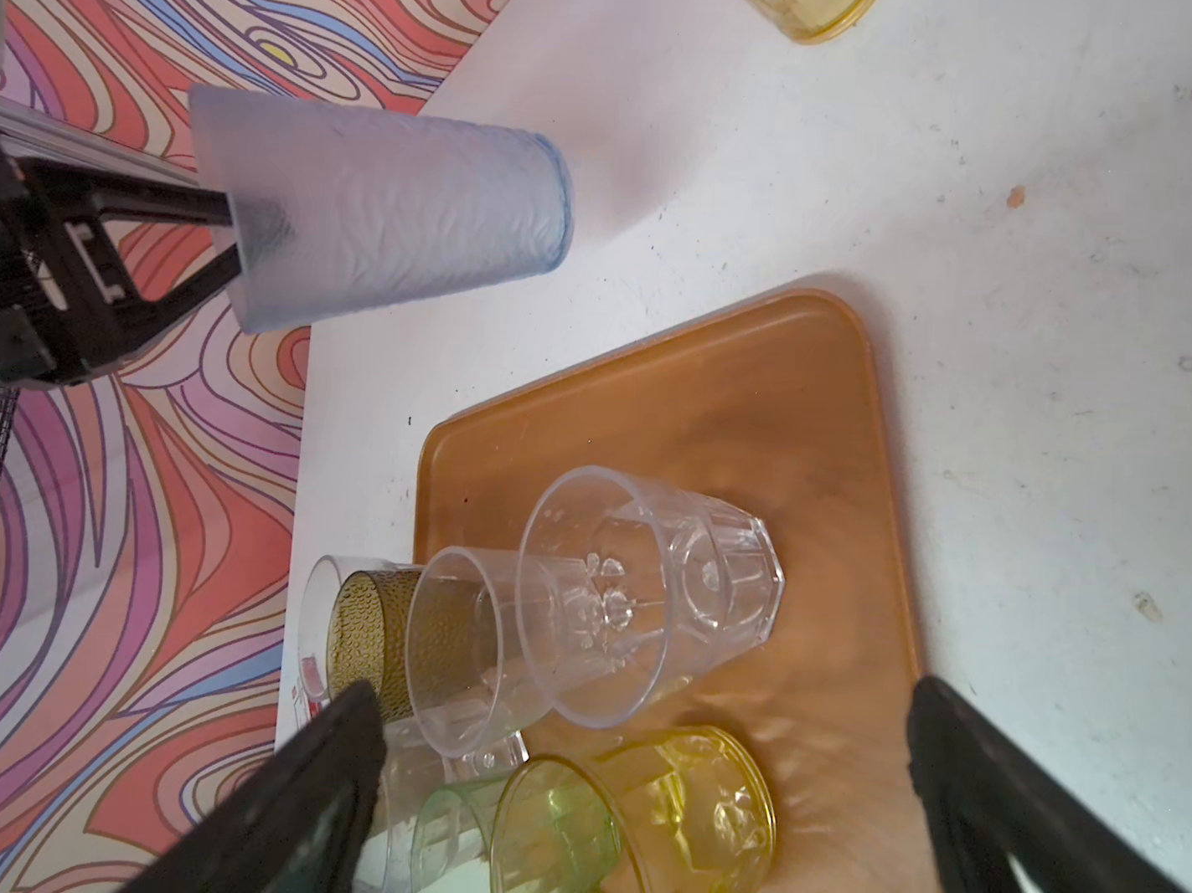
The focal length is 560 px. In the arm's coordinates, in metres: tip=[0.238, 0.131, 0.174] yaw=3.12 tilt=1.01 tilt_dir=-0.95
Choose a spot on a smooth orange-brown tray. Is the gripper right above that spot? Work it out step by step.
Smooth orange-brown tray: at (737, 406)
Going straight down, the gripper lands at: (931, 626)
Offset right in the image: about -0.076 m
Offset up in the image: about 0.090 m
Image right, in the arm's axes = (cos(yaw), sin(yaw)) = (cos(3.12), sin(3.12)) = (-1.000, 0.022)
Image up, in the arm's axes = (-sin(yaw), cos(yaw)) = (-0.022, -1.000)
Move = offset right * image right + offset up * image up = -0.076 * (-1.000, 0.022) + 0.090 * (-0.022, -1.000) = (0.074, -0.092) m
Goal = tip + move = (0.238, 0.131) + (0.074, -0.092) = (0.312, 0.039) m
Length of the move = sqrt(0.074^2 + (-0.092)^2) = 0.118 m
Lined up (within 0.02 m)? 0.118 >= 0.02, so no
